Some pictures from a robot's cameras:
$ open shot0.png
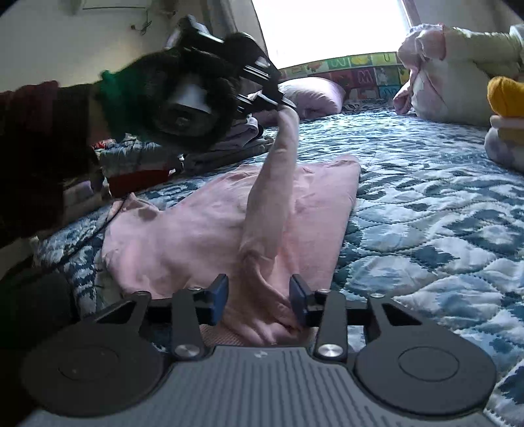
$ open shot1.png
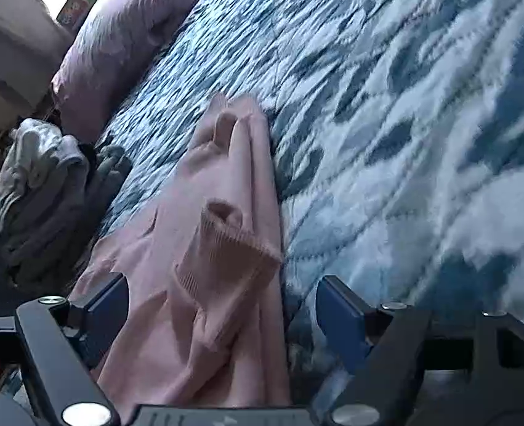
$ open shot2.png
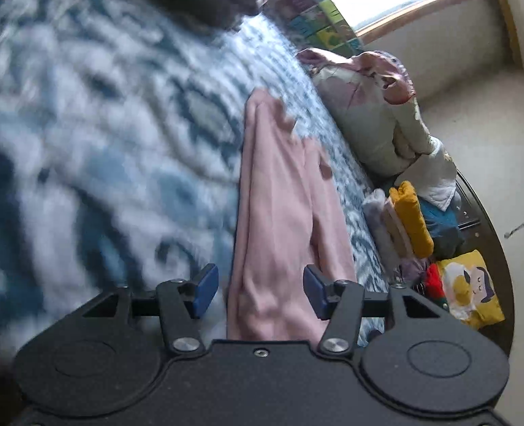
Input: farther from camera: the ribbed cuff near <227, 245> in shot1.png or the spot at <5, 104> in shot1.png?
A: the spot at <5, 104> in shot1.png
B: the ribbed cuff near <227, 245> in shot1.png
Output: A
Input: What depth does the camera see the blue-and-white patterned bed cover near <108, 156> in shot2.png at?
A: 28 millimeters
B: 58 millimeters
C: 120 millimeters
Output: C
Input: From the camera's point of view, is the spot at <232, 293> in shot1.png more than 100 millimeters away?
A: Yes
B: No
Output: A
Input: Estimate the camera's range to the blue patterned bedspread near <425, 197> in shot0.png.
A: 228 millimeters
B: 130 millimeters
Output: A
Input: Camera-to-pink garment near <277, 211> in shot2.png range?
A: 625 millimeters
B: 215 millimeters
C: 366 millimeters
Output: B
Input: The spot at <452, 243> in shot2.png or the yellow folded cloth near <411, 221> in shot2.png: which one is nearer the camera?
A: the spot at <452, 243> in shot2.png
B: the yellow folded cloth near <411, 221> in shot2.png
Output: B
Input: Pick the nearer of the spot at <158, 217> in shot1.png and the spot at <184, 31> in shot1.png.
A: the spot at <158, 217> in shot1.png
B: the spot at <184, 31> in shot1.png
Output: A
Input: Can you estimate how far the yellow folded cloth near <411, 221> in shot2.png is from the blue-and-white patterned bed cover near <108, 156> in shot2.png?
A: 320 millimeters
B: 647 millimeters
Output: B
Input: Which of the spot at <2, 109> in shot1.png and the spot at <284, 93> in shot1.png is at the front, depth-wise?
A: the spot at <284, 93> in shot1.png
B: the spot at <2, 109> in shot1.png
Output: A
